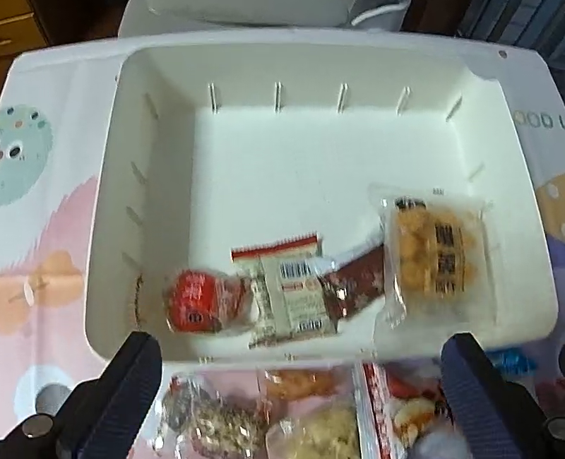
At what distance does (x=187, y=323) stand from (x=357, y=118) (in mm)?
242

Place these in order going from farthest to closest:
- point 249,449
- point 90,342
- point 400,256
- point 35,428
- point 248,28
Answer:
1. point 248,28
2. point 400,256
3. point 249,449
4. point 90,342
5. point 35,428

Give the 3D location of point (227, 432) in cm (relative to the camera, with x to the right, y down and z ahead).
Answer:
(-3.8, 13.8, 27.2)

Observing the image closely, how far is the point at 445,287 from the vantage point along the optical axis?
30.3 cm

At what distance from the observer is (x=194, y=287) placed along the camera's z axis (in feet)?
1.013

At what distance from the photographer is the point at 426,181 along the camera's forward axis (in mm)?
381

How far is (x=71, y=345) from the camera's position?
0.316 metres

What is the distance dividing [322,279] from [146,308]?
136 millimetres

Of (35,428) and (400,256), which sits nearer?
(35,428)

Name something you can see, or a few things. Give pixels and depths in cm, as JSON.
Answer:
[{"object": "red round-labelled snack", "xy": [203, 302], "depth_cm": 30.1}, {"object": "small table", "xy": [30, 256], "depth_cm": 33.9}, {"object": "white barcode sachet", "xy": [289, 294], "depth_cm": 32.1}, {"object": "white plastic bin", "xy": [130, 170], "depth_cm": 32.4}, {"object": "dark red sachet", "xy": [359, 283], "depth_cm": 32.6}]

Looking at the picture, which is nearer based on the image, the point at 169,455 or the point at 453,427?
the point at 453,427

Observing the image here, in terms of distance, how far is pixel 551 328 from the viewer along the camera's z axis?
247 mm

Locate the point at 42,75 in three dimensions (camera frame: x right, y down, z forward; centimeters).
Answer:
(-26.8, -17.0, 41.0)

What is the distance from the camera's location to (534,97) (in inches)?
16.96

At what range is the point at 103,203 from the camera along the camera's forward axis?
27.4 cm

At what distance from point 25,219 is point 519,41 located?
913 mm

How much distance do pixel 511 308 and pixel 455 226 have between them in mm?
82

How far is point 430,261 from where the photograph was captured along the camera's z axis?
305 mm
